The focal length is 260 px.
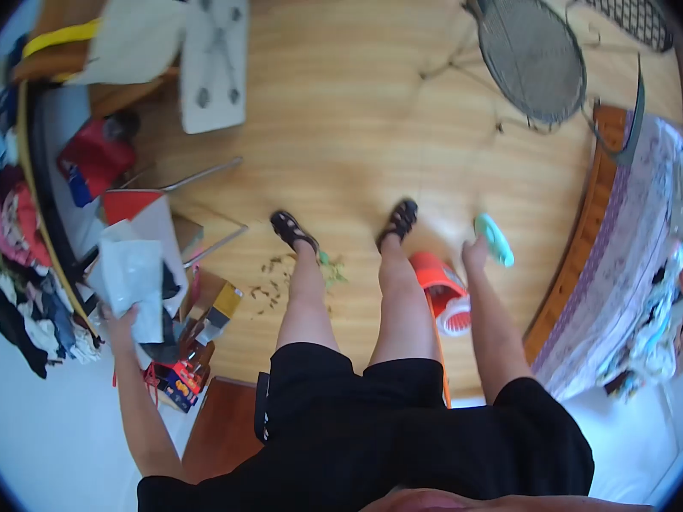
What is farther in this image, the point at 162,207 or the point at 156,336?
the point at 162,207

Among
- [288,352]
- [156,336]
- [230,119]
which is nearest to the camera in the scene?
[156,336]

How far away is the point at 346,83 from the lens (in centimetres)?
87.3

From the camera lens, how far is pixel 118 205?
2.430 feet

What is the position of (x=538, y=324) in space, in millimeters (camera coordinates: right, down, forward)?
(1324, 464, 1364)

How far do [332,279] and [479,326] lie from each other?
3.047ft

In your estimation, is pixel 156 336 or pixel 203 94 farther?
pixel 203 94

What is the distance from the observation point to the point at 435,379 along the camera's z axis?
51.5 centimetres

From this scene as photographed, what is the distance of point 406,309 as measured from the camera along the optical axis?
63.6 cm

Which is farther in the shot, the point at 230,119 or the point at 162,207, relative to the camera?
the point at 230,119

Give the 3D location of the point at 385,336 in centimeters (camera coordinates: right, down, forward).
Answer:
(11.4, 20.8, 65.1)

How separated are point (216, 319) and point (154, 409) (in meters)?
0.999

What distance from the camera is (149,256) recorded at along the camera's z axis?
1.349 feet

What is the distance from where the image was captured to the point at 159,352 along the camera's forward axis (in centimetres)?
46.0

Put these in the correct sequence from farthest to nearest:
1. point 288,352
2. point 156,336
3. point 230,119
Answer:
1. point 230,119
2. point 288,352
3. point 156,336

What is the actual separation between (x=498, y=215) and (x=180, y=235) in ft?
5.280

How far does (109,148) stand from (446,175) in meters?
1.652

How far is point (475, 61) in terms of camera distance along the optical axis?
1.556 ft

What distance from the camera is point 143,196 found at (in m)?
0.791

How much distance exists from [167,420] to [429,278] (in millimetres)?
1944

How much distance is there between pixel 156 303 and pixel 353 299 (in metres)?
1.053

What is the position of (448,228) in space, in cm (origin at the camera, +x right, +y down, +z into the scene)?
(49.3, -12.5, 114.3)

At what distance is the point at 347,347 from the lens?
5.270ft
